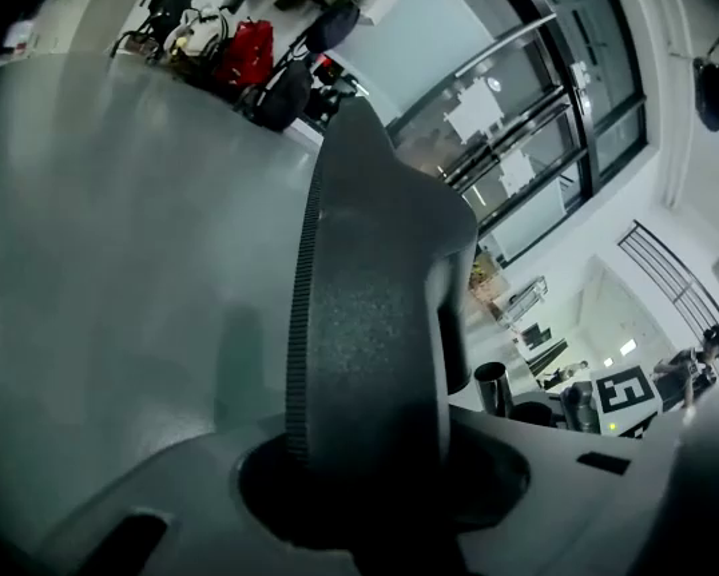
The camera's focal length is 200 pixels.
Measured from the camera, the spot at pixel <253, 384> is 0.2m away.
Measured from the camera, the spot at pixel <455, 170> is 1.8m away.
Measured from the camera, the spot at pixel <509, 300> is 3.0m away.
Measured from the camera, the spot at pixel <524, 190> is 1.9m away.
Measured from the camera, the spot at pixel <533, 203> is 2.1m away.
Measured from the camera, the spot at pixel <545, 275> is 2.7m away.
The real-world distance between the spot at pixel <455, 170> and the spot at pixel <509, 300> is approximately 2.5m.
